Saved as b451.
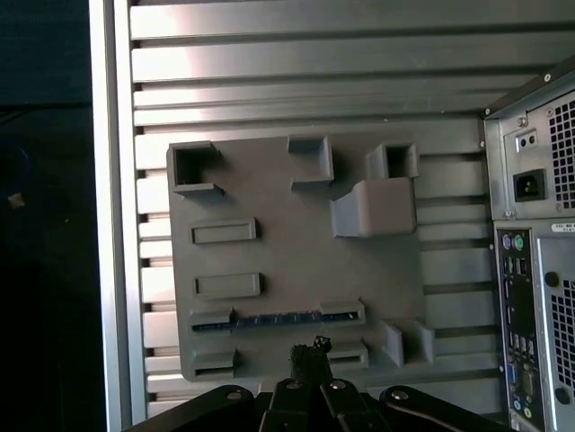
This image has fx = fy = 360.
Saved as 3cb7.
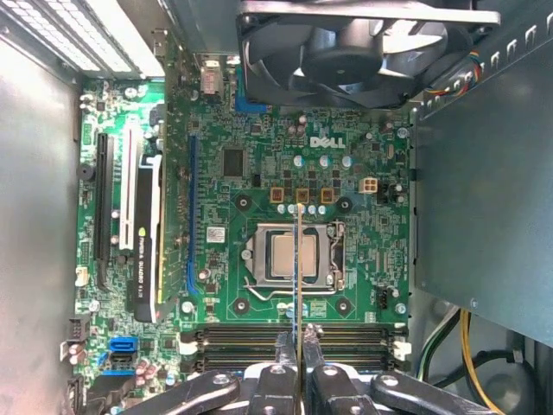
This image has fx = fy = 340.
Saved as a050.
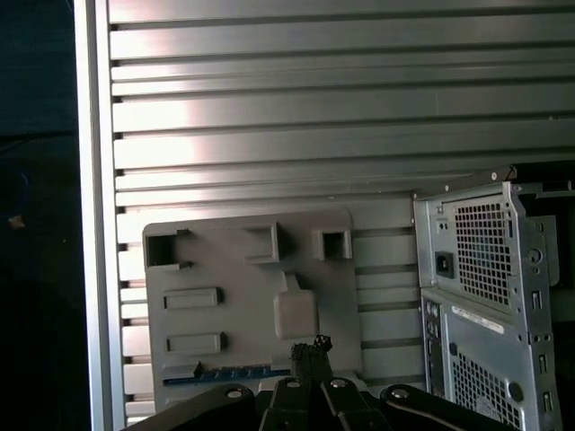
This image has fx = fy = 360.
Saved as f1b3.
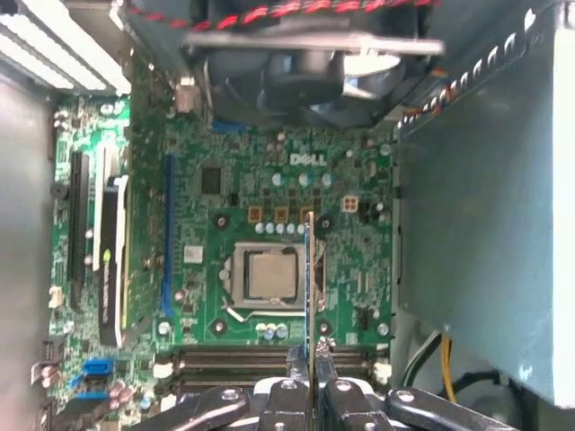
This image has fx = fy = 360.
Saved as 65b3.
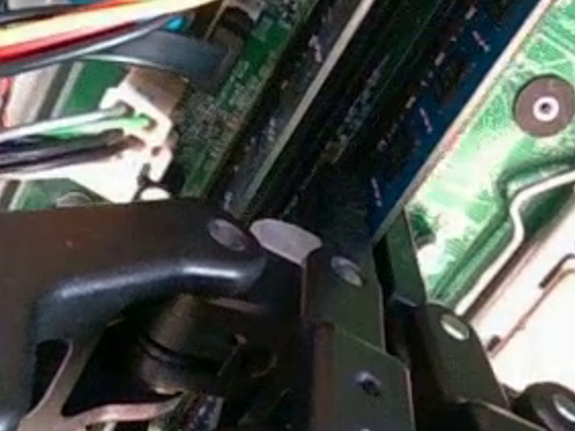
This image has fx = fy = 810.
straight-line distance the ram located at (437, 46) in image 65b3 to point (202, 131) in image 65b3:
48 mm
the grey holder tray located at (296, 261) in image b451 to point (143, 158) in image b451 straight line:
165 mm
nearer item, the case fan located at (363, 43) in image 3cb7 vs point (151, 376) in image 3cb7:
The case fan located at (363, 43) in image 3cb7
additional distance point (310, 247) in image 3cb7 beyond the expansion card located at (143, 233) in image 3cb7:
69 mm
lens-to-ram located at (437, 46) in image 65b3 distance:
144 mm
